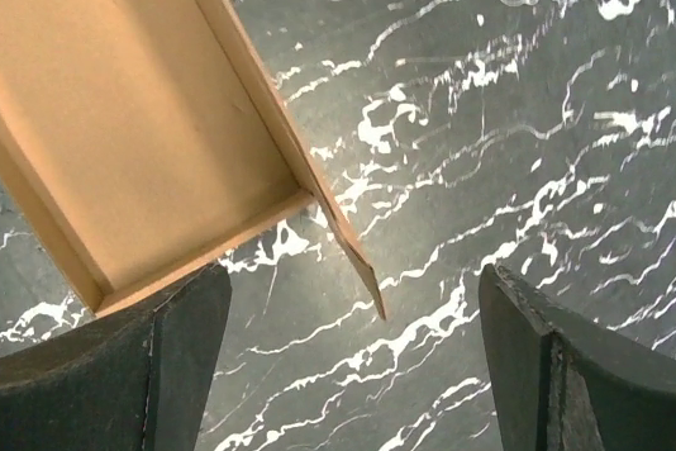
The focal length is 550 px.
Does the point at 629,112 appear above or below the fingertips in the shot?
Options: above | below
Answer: above
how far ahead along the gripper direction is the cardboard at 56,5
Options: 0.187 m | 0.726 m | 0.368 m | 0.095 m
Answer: 0.187 m
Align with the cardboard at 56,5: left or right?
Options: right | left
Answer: left
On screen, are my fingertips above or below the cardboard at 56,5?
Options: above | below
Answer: below
